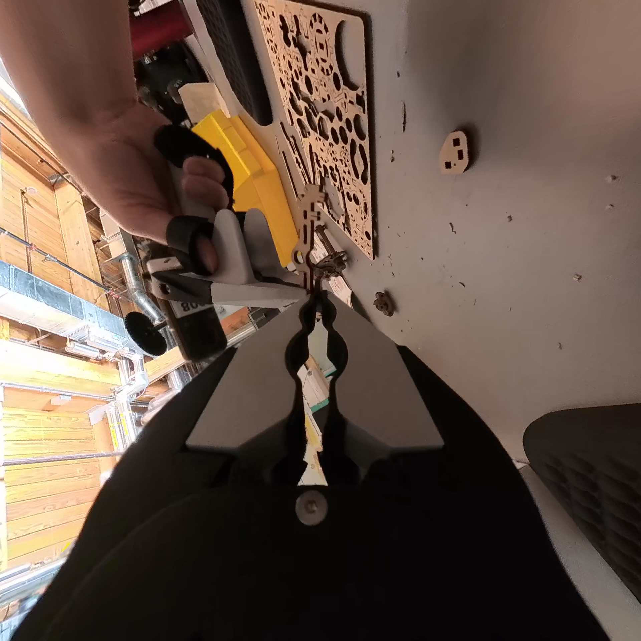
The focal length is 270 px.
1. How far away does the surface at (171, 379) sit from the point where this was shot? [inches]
around 135.8 inches
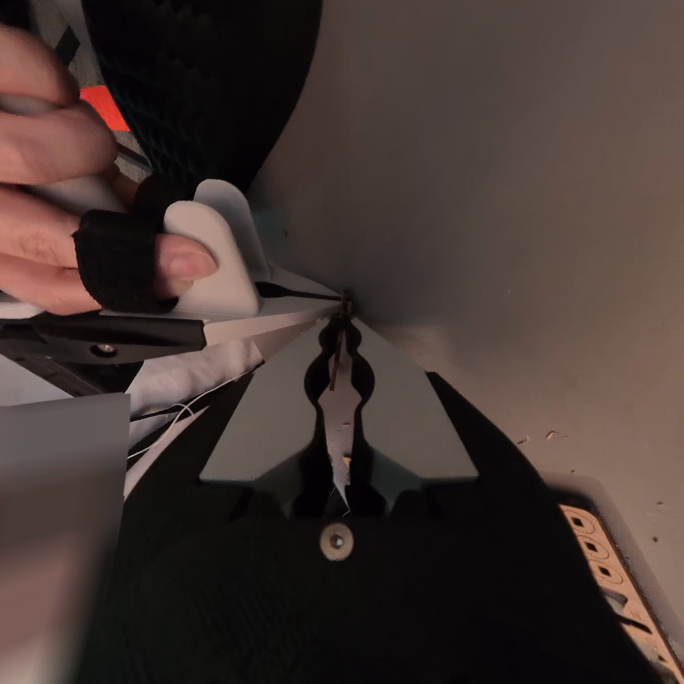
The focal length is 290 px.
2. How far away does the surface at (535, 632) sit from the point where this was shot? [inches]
around 1.6 inches
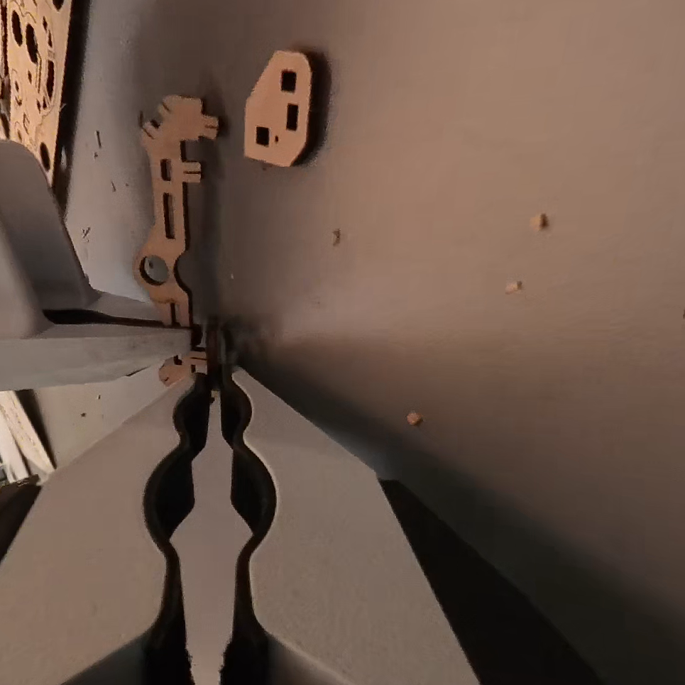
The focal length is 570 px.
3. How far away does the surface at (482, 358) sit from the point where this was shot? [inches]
around 3.8 inches
